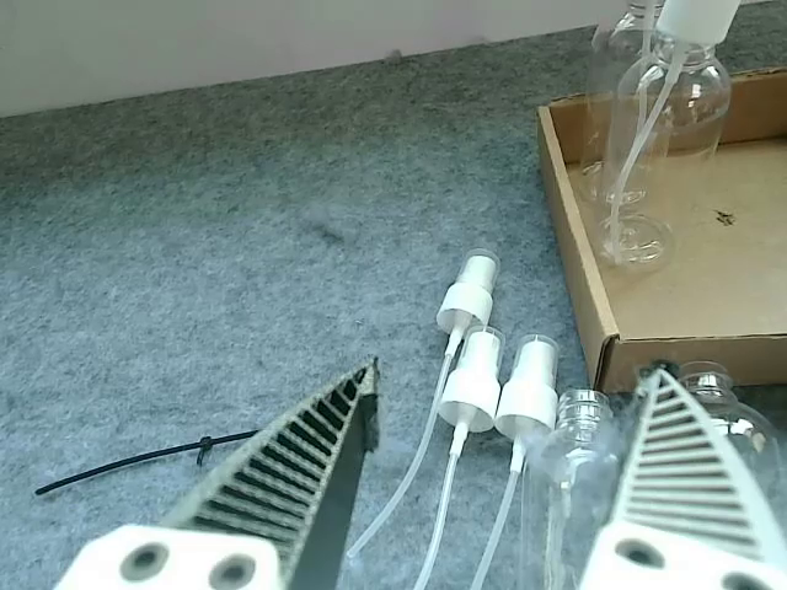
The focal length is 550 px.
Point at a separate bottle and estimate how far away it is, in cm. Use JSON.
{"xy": [670, 105], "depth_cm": 20.7}
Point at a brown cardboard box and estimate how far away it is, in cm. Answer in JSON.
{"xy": [715, 306], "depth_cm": 24.4}
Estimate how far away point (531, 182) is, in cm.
31.5
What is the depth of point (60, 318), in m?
0.306
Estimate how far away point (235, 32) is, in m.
0.416
